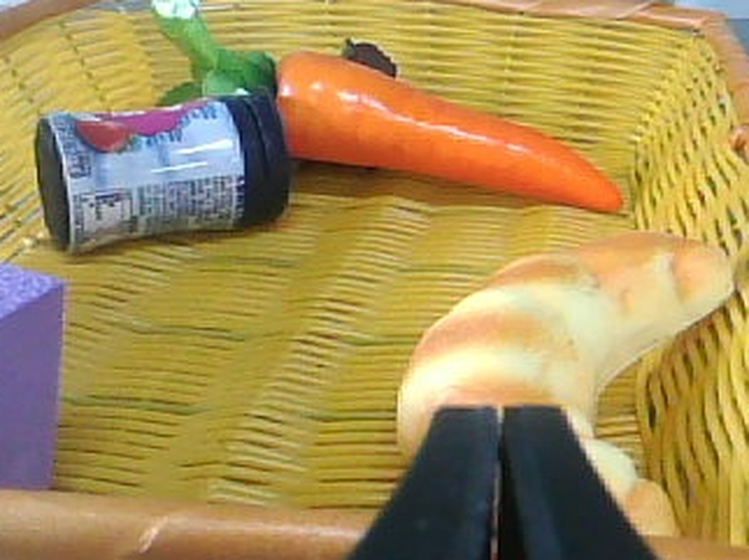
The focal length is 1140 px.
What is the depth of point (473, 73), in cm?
52.2
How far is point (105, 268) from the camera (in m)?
0.40
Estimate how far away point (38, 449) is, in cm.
26.3
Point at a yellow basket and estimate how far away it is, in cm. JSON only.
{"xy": [229, 458], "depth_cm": 30.4}
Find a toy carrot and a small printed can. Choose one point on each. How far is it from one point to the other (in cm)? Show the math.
Toy carrot: at (347, 115), depth ≈ 42.8 cm
Small printed can: at (196, 166), depth ≈ 39.2 cm
Offset across the image ≈ 5.1 cm
Depth offset = 42.8 − 39.2 = 3.6 cm
Straight-line distance = √(offset across the image² + depth offset²) = √(5.1² + 3.6²) = 6.2 cm
